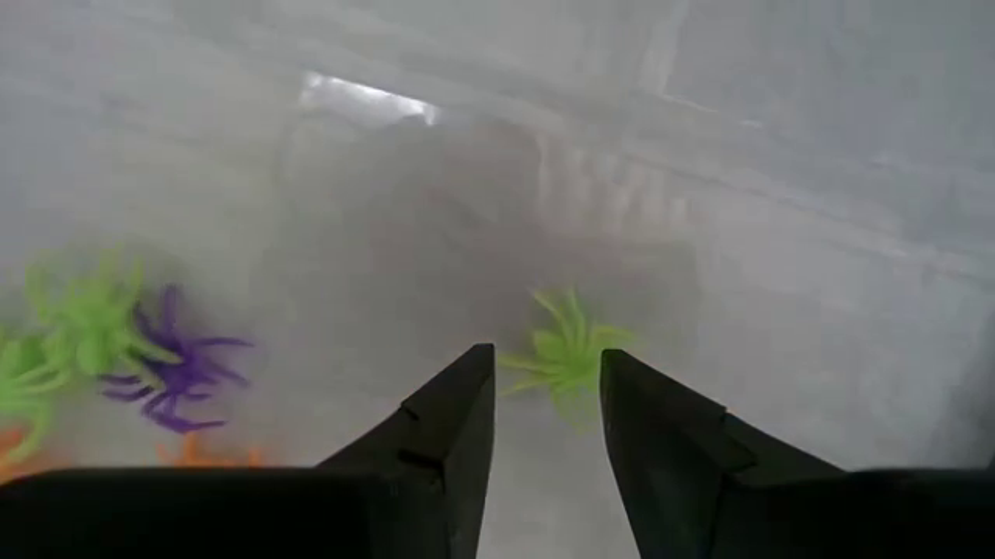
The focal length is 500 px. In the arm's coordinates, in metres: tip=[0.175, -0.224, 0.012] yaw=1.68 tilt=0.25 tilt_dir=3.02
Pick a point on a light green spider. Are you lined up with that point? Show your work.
Light green spider: pixel (563, 351)
Spot straight below the gripper: (552, 360)
Error right in the picture ≈ 0.002 m
Error up in the picture ≈ 0.003 m
Picture right, in the arm's axes = (cos(yaw), sin(yaw)) = (cos(1.68), sin(1.68)) = (-0.109, 0.994)
Picture up, in the arm's axes = (-sin(yaw), cos(yaw)) = (-0.994, -0.109)
Move = error right * picture right + error up * picture up = 0.002 * (-0.109, 0.994) + 0.003 * (-0.994, -0.109) = (-0.003, 0.002) m
Goal = tip + move = (0.175, -0.224) + (-0.003, 0.002) = (0.172, -0.222) m
Distance to move = sqrt((-0.003)^2 + 0.002^2) = 0.004 m
Lined up (within 0.02 m)? 0.004 < 0.02, so yes
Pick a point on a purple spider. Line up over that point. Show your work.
Purple spider: pixel (176, 370)
Spot straight below the gripper: (552, 360)
Error right in the picture ≈ -0.082 m
Error up in the picture ≈ 0.000 m
Picture right, in the arm's axes = (cos(yaw), sin(yaw)) = (cos(1.68), sin(1.68)) = (-0.109, 0.994)
Picture up, in the arm's axes = (-sin(yaw), cos(yaw)) = (-0.994, -0.109)
Move = error right * picture right + error up * picture up = -0.082 * (-0.109, 0.994) + 0.000 * (-0.994, -0.109) = (0.009, -0.082) m
Goal = tip + move = (0.175, -0.224) + (0.009, -0.082) = (0.184, -0.306) m
Distance to move = sqrt(0.009^2 + (-0.082)^2) = 0.082 m
Lined up already (within 0.02 m)? 0.082 >= 0.02, so no
